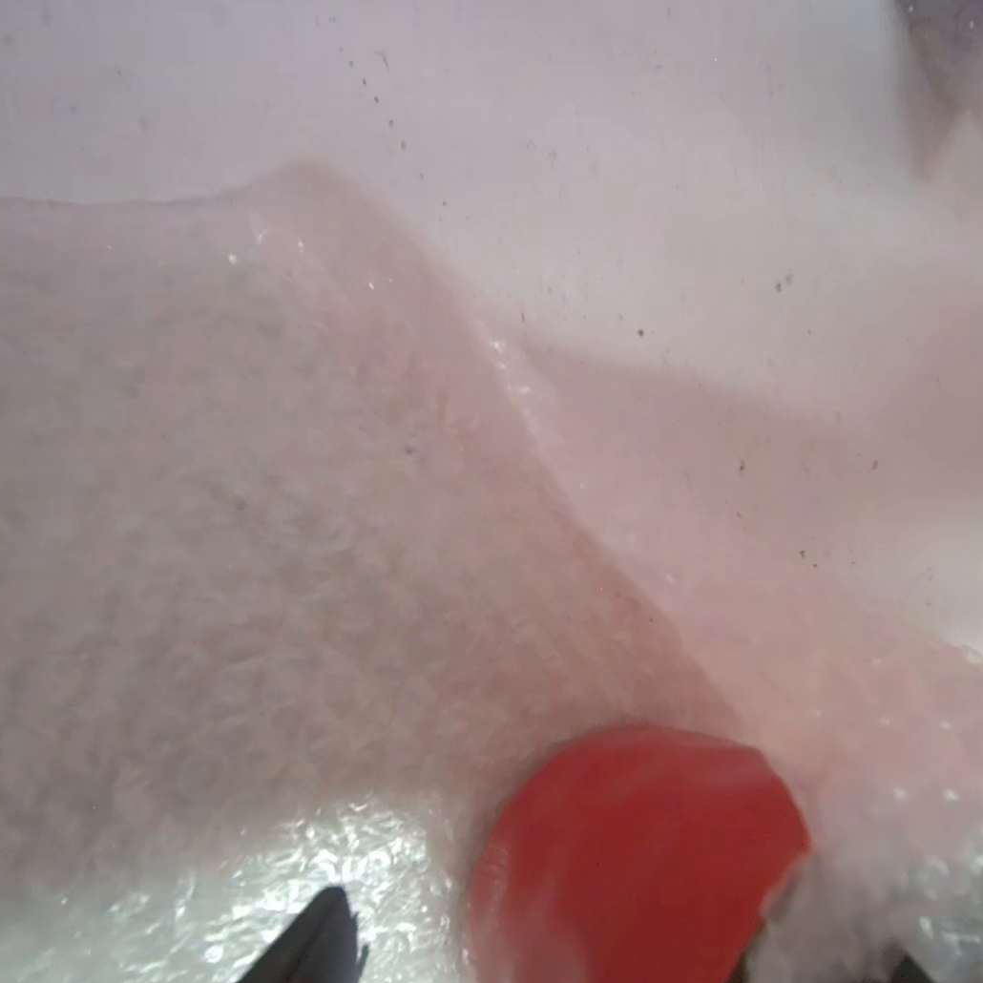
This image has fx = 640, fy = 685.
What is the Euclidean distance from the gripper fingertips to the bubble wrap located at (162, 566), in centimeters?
around 9.5 centimeters
